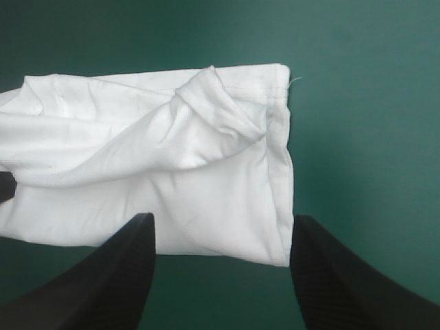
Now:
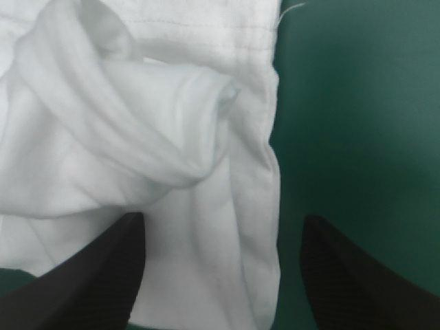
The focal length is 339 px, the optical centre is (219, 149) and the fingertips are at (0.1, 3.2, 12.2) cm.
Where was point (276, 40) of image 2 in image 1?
[288, 95]
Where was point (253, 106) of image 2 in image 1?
[277, 128]
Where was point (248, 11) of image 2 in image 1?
[273, 80]
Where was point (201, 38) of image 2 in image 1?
[248, 94]
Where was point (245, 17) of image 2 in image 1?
[272, 83]
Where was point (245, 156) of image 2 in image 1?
[271, 158]
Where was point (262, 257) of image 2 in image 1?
[284, 220]
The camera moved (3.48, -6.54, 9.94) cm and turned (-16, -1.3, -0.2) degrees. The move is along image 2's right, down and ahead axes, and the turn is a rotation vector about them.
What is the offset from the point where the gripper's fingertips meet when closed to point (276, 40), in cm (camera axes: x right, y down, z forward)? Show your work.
Match in image 1: (288, 95)
Lens distortion: small
Without the rotation = (288, 95) rotated by (16, 1.3, 0.2) degrees = (303, -10)
Parallax in y = -10 − 40 = -50 px
Pixels from centre = -10 − 149 = -159 px
Depth = (focal length × move down − pixels from centre × move ahead) ÷ parallax = (339 × (-6.54) − (-159) × 9.94) ÷ (-50) = (-2217.06 − (-1580.46)) ÷ (-50) = -636.6 ÷ (-50) = 12.7 cm
Right of the camera = (x − centre x) × depth ÷ focal length = (276 − 219) × 12.7 ÷ 339 = 2.1 cm
Down from the camera = (y − centre y) × depth ÷ focal length = (40 − 149) × 12.7 ÷ 339 = -4.1 cm
From the fingertips = (right, down, depth) − fingertips = (2.1, -4.1, 12.7) − (0.1, 3.2, 12.2) = (2.0, -7.3, 0.5) cm
Would closing now pinch that exact spot? no
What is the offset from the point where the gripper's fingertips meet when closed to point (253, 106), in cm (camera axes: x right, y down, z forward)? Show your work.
Match in image 1: (277, 128)
Lens distortion: small
Without the rotation = (277, 128) rotated by (16, 1.3, 0.2) degrees = (289, 29)
Parallax in y = 29 − 106 = -77 px
Pixels from centre = 29 − 149 = -120 px
Depth = (focal length × move down − pixels from centre × move ahead) ÷ parallax = (339 × (-6.54) − (-120) × 9.94) ÷ (-77) = (-2217.06 − (-1192.8)) ÷ (-77) = -1024.26 ÷ (-77) = 13.3 cm
Right of the camera = (x − centre x) × depth ÷ focal length = (253 − 219) × 13.3 ÷ 339 = 1.3 cm
Down from the camera = (y − centre y) × depth ÷ focal length = (106 − 149) × 13.3 ÷ 339 = -1.7 cm
From the fingertips = (right, down, depth) − fingertips = (1.3, -1.7, 13.3) − (0.1, 3.2, 12.2) = (1.2, -4.9, 1.1) cm
Would closing now pinch that exact spot? no
